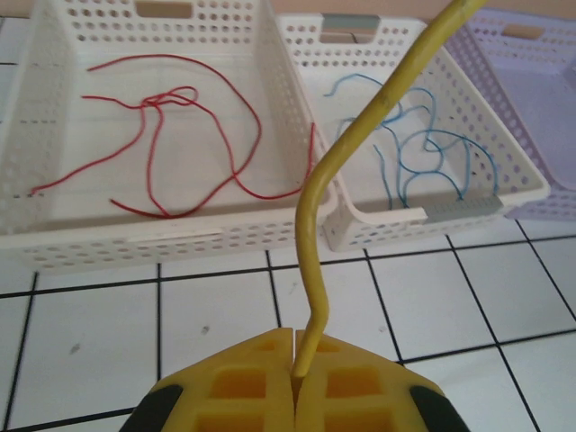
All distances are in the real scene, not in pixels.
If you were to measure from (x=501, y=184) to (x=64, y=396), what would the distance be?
0.439 meters

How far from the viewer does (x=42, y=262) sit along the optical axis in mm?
272

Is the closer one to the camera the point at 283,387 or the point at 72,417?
the point at 283,387

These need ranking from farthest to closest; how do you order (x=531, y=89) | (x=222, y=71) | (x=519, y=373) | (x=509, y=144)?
(x=531, y=89), (x=222, y=71), (x=509, y=144), (x=519, y=373)

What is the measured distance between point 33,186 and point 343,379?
1.089ft

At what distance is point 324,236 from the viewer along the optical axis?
1.185 feet

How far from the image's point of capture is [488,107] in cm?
38.5

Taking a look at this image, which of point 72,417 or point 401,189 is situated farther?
point 401,189

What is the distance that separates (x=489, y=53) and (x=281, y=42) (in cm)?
38.1

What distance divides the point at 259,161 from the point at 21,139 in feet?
0.715

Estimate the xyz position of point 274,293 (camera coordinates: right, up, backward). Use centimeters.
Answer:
(-1.1, -6.8, -32.2)

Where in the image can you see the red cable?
(157, 135)

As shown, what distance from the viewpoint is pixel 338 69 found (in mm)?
493

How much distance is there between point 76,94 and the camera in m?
0.411

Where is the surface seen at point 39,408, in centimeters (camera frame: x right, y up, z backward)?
(-17.5, -13.4, -24.9)

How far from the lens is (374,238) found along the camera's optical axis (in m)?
0.339

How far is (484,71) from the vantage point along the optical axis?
17.54 inches

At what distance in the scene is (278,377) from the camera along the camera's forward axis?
0.068 meters

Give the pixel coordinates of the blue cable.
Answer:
(423,153)
